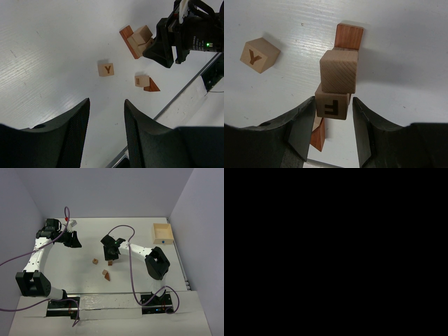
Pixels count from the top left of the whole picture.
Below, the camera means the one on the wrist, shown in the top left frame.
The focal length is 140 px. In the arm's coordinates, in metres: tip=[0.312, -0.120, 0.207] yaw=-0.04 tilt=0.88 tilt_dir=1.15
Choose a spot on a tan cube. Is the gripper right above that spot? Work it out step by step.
Tan cube: pixel (142, 81)
Where the gripper would land: (75, 85)
Gap right in the picture ≈ 0.177 m
Gap up in the picture ≈ 0.008 m
Picture right, in the arm's axes = (cos(yaw), sin(yaw)) = (cos(-0.04), sin(-0.04)) = (0.999, -0.040)
Picture up, in the arm's axes = (-sin(yaw), cos(yaw)) = (0.040, 0.999)
Move = gap right × picture right + gap up × picture up = 0.177 × (0.999, -0.040) + 0.008 × (0.040, 0.999) = (0.177, 0.001) m
New position = tip + move = (0.312, -0.120) + (0.177, 0.001) = (0.489, -0.119) m
Length of the move = √(0.177² + 0.001²) = 0.177 m
Lined up (within 0.02 m)? 0.177 ≥ 0.02, so no
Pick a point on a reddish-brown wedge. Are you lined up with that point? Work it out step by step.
Reddish-brown wedge: pixel (152, 86)
Where the gripper would land: (75, 85)
Gap right in the picture ≈ 0.212 m
Gap up in the picture ≈ -0.008 m
Picture right, in the arm's axes = (cos(yaw), sin(yaw)) = (cos(-0.04), sin(-0.04)) = (0.999, -0.040)
Picture up, in the arm's axes = (-sin(yaw), cos(yaw)) = (0.040, 0.999)
Move = gap right × picture right + gap up × picture up = 0.212 × (0.999, -0.040) + (-0.008) × (0.040, 0.999) = (0.211, -0.016) m
New position = tip + move = (0.312, -0.120) + (0.211, -0.016) = (0.523, -0.136) m
Length of the move = √(0.211² + (-0.016)²) = 0.212 m
Lined up (within 0.02 m)? 0.212 ≥ 0.02, so no
